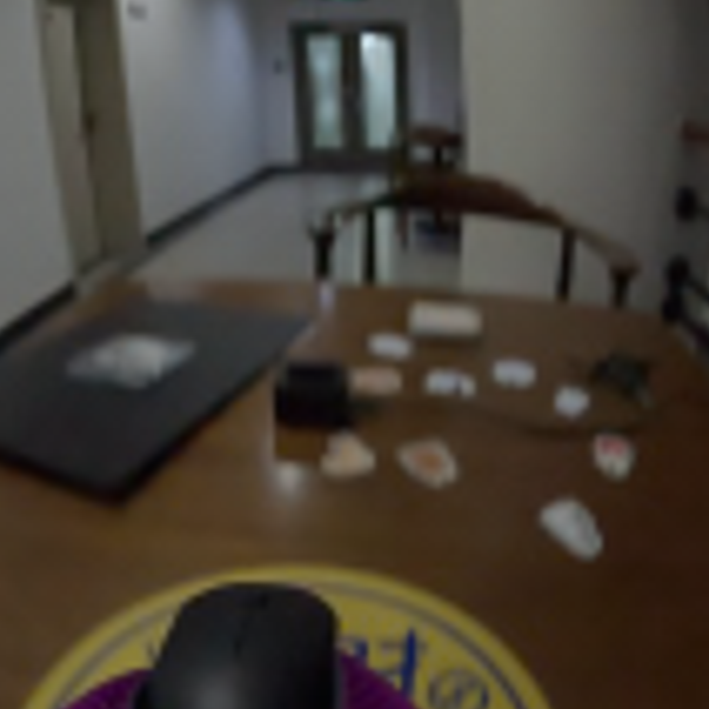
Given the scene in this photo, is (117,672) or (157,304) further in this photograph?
(157,304)

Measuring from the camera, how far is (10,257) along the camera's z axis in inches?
88.77

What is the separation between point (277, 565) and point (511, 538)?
131 mm

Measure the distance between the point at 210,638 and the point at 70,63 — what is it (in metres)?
3.81

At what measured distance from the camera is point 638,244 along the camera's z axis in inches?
56.40

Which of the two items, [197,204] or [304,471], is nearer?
[304,471]

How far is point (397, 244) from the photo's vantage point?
4186 mm

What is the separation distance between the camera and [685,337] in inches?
60.51

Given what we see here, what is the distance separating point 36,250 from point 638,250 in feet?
8.15

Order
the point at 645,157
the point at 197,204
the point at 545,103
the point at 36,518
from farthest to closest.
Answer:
1. the point at 197,204
2. the point at 545,103
3. the point at 645,157
4. the point at 36,518

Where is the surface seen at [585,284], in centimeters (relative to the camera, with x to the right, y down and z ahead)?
(66.6, -21.9, 157.9)

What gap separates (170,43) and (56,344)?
4.24 metres

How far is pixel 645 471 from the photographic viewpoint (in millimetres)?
374

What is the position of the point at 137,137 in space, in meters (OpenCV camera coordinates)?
(-1.351, -1.497, 3.520)

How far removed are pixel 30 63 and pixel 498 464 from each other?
9.259 feet

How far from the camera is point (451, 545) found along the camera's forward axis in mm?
302

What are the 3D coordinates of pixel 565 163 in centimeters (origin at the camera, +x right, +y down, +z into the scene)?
(58.7, -52.8, 145.9)

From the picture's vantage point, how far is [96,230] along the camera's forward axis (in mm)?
3605

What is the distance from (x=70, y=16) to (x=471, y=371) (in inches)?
144.67

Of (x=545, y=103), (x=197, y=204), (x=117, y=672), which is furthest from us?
(x=197, y=204)

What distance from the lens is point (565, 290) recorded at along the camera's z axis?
4.343ft

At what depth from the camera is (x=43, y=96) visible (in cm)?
236.3
